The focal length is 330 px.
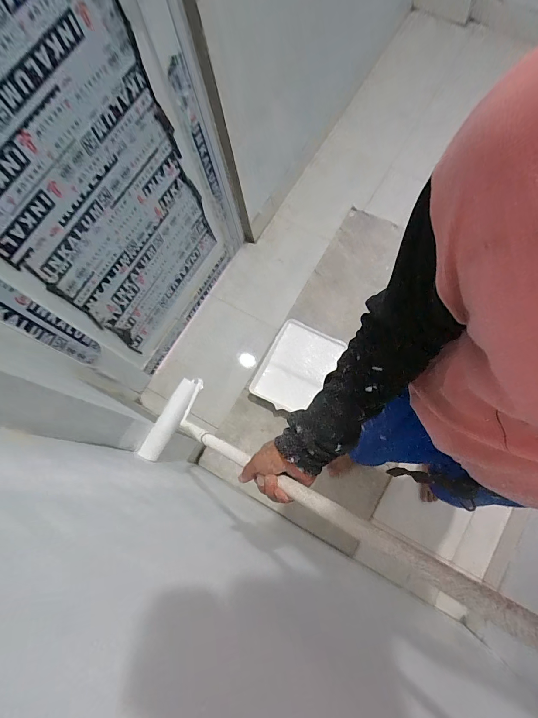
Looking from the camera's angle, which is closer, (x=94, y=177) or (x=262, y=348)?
(x=94, y=177)

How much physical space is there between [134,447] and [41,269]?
0.479m

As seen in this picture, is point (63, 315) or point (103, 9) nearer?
point (103, 9)

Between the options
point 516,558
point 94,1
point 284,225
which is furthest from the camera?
point 284,225

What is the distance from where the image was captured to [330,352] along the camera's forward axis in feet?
4.349

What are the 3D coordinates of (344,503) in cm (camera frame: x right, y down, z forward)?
(31.1, 59.7, 123.2)

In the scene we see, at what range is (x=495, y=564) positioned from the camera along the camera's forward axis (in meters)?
1.006

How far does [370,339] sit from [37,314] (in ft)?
2.859

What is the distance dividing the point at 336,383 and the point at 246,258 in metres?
1.237

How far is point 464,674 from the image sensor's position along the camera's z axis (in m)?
0.519

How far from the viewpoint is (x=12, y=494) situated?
0.354 meters

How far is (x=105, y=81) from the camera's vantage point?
88.1cm

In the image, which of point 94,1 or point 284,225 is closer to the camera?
point 94,1

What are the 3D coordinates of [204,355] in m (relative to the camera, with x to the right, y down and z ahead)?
(-0.278, 0.011, 1.576)

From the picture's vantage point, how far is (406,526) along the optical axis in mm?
1165

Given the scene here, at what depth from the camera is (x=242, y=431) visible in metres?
1.311

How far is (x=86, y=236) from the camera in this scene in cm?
98.0

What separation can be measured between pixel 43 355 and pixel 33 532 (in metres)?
0.794

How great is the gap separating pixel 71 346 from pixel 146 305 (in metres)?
0.306

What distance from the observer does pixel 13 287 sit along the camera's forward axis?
860 millimetres

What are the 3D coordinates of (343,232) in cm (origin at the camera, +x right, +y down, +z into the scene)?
(34.4, -53.0, 154.1)

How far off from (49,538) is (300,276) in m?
1.452

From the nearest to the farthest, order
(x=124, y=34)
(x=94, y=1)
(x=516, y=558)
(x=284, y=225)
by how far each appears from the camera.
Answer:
(x=94, y=1) < (x=124, y=34) < (x=516, y=558) < (x=284, y=225)
